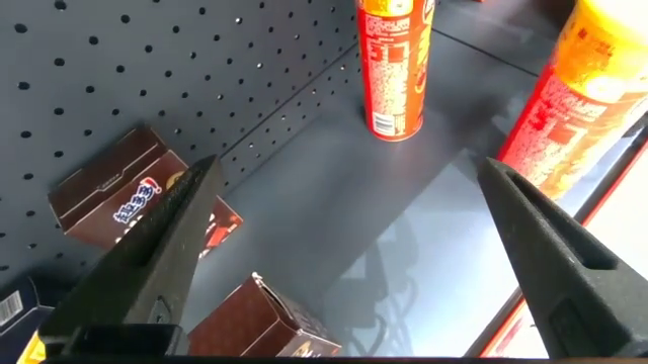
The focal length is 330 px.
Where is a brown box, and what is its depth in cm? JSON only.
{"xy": [259, 325], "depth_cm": 16.9}
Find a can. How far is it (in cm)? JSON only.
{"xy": [395, 20], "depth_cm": 24.5}
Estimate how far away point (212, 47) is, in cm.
26.9
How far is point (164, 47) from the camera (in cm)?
24.3
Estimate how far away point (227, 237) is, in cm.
35.9
